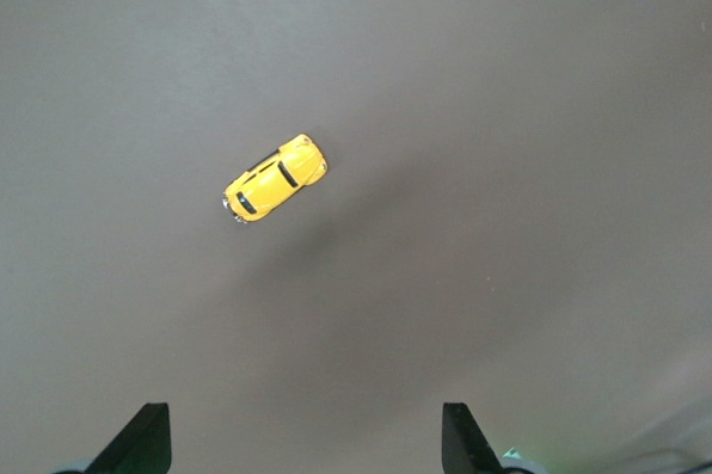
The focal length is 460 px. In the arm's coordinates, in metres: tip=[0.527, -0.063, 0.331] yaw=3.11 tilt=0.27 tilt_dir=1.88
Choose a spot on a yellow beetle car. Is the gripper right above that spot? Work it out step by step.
Yellow beetle car: pixel (275, 178)
Where the gripper would land: (296, 192)
Error right in the image ~ -0.020 m
Error up in the image ~ 0.020 m
Image right, in the arm's axes = (cos(yaw), sin(yaw)) = (cos(3.11), sin(3.11)) = (-1.000, 0.032)
Image up, in the arm's axes = (-sin(yaw), cos(yaw)) = (-0.032, -1.000)
Move = error right * image right + error up * image up = -0.020 * (-1.000, 0.032) + 0.020 * (-0.032, -1.000) = (0.019, -0.021) m
New position = tip + move = (0.527, -0.063) + (0.019, -0.021) = (0.546, -0.084) m
Length of the move = sqrt(0.019**2 + (-0.021)**2) = 0.028 m
Lined up (within 0.02 m)? 0.028 >= 0.02, so no
